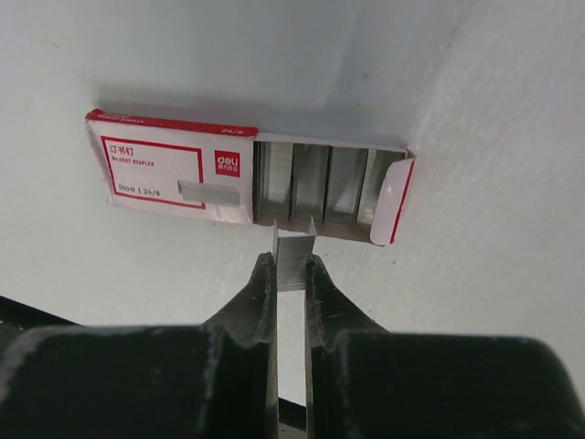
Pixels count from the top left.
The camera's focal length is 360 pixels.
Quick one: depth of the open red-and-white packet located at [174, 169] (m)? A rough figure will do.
approx. 0.14 metres
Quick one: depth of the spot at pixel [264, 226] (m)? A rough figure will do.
approx. 0.16 metres
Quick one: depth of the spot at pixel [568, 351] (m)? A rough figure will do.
approx. 0.17 metres
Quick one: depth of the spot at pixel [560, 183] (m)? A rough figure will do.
approx. 0.13 metres
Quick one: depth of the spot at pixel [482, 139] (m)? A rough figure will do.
approx. 0.13 metres
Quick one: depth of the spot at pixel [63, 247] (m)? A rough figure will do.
approx. 0.19 metres
